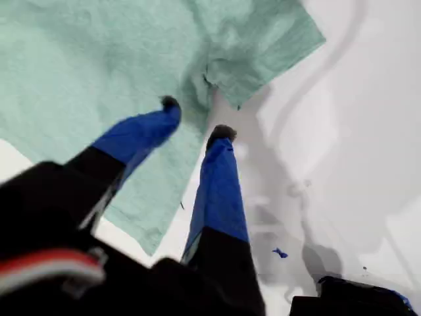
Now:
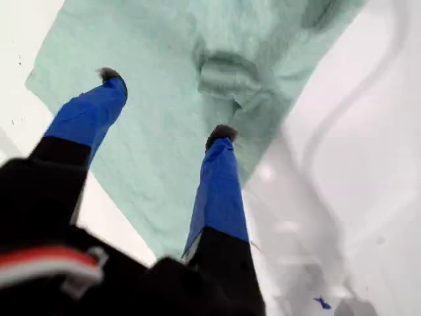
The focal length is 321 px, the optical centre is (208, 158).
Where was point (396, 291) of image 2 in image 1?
[337, 224]
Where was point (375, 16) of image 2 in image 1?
out of view
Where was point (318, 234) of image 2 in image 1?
[260, 189]
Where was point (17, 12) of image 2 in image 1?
out of view
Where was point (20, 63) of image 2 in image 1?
out of view
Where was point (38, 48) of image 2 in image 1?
out of view
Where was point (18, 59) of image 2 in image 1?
out of view
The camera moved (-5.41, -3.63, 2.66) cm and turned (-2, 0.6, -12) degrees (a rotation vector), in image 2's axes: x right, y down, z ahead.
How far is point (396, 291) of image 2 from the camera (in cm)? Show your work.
Same point in image 1: (337, 224)
Lens distortion: small
With the camera's turn undone = (337, 224) rotated by (2, -0.6, 12) degrees = (317, 237)
Parallax in x = 317 - 396 = -79 px
Pixels from centre = 317 - 208 = 109 px
Depth = (focal length × move right - pixels from centre × move ahead) / parallax = (321 × (-5.41) - 109 × 2.66) / (-79) = (-1736.61 - 289.94) / (-79) = -2026.55 / (-79) = 25.7 cm
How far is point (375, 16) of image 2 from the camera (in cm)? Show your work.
Same point in image 1: out of view, so can't triangulate
Depth by eye ≈ 21.3 cm
